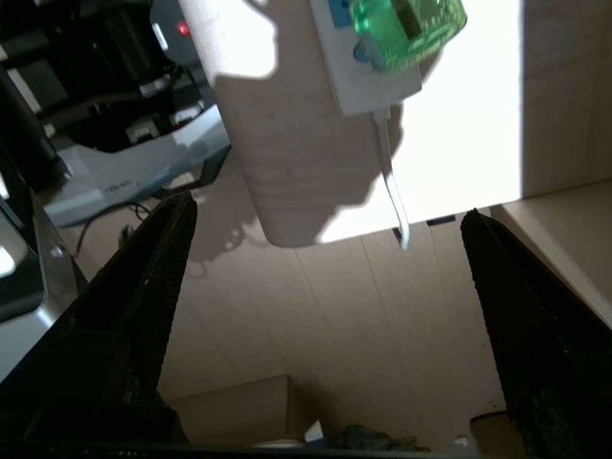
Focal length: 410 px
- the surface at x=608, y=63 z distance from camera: 0.281 m
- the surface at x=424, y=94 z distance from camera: 0.288 m
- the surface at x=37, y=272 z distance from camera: 0.298 m
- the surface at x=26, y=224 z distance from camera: 0.298 m
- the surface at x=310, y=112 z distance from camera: 0.294 m
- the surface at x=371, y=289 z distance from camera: 1.443 m
